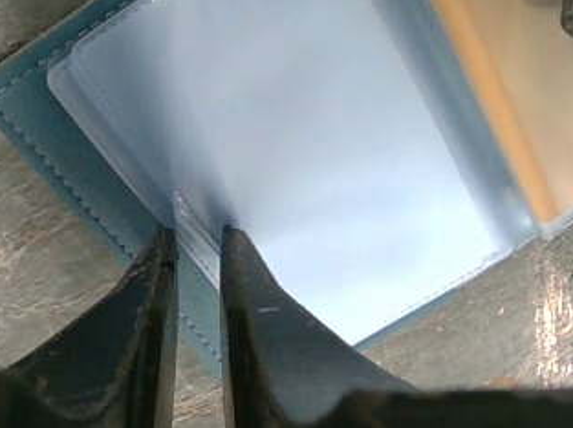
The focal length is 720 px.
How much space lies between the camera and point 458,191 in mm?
160

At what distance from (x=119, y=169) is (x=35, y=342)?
4.7cm

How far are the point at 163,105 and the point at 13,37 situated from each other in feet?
0.102

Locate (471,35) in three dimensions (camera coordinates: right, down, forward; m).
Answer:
(0.036, -0.035, 0.144)

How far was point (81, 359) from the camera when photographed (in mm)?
83

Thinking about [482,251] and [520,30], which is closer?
[520,30]

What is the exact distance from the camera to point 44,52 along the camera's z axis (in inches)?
5.12

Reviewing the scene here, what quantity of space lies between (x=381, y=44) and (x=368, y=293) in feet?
0.187

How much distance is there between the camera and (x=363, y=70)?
14.2cm

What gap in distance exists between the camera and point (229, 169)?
144 millimetres

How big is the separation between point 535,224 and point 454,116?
1.43 inches

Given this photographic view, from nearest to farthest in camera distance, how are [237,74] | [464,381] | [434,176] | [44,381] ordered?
[44,381] < [237,74] < [434,176] < [464,381]

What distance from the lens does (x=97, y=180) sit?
0.142 m

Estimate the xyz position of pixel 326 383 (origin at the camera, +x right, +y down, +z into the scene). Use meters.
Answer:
(0.004, 0.018, 0.077)

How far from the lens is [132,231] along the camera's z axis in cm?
14.8

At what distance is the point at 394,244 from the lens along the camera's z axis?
162 mm

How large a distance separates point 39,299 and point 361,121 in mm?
78

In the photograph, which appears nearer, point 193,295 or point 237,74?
point 237,74

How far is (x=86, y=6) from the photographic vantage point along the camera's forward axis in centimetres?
12.9

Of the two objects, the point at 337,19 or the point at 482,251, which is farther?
the point at 482,251

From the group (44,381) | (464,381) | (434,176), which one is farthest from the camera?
(464,381)

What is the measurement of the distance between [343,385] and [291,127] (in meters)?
0.075

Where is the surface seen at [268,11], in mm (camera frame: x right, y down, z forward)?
(-3, -38, 133)
